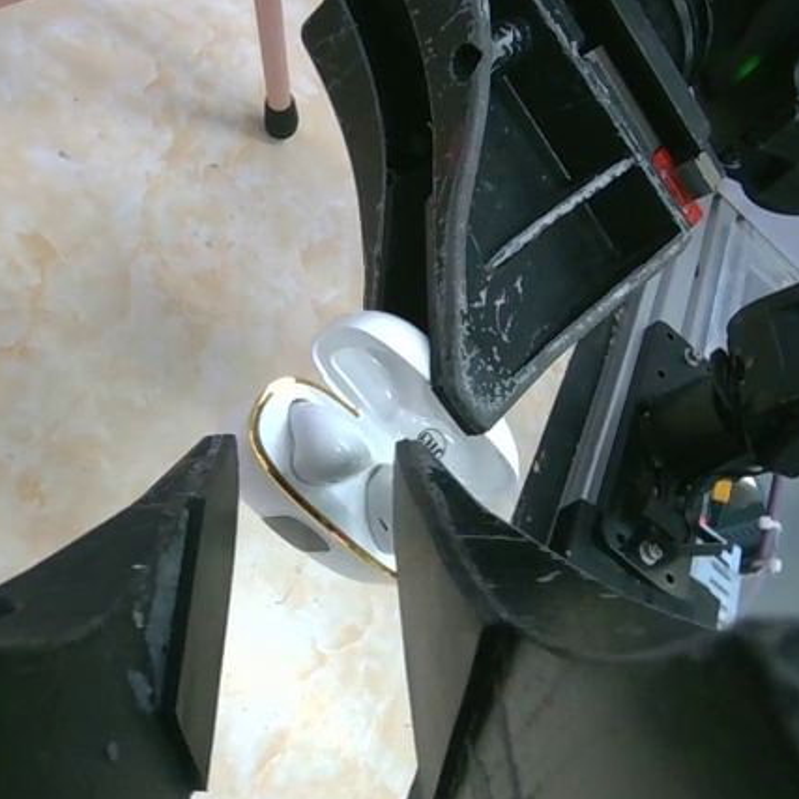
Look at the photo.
How far to go forward till I'm level with the white charging case near column 320, row 435? In millimeters, please. A rough figure will do.
Answer: 8 mm.
